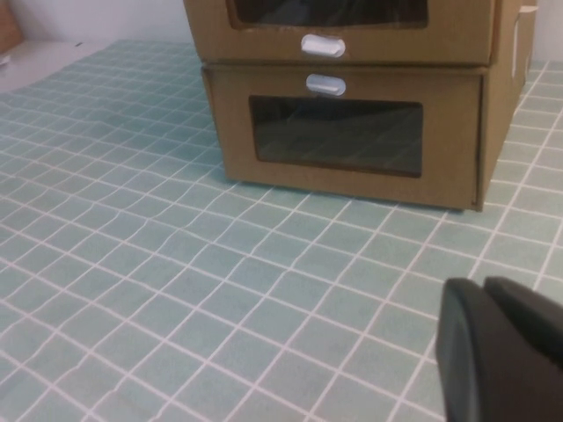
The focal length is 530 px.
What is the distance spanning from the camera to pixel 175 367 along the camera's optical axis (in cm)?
41.9

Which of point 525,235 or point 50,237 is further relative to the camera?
point 50,237

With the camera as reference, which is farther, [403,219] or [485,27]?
[403,219]

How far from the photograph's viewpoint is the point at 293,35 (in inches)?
18.81

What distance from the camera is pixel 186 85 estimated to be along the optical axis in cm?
93.4

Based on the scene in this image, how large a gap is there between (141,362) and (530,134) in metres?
0.485

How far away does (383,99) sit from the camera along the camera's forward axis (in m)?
0.482

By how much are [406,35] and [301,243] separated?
0.686 feet

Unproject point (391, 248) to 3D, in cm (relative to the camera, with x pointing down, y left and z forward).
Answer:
(2.4, -10.9, 48.9)

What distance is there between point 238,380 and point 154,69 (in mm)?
793

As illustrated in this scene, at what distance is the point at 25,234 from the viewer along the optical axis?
2.036 feet

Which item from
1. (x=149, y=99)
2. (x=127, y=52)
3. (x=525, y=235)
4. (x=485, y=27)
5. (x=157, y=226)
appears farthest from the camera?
(x=127, y=52)

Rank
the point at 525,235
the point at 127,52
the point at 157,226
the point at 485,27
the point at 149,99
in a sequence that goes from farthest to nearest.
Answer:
1. the point at 127,52
2. the point at 149,99
3. the point at 157,226
4. the point at 525,235
5. the point at 485,27

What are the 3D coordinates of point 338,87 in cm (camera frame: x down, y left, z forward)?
(-12.6, -6.0, 49.3)

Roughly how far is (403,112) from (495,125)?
95 millimetres

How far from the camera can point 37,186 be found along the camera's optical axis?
714mm

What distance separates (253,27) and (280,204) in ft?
0.603

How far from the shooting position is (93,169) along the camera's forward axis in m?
0.731

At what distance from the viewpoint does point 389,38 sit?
43.7 centimetres

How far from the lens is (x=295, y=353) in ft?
1.341

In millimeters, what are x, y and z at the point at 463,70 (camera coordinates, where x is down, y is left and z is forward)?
(-123, -153, 432)

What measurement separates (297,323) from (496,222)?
0.693 feet
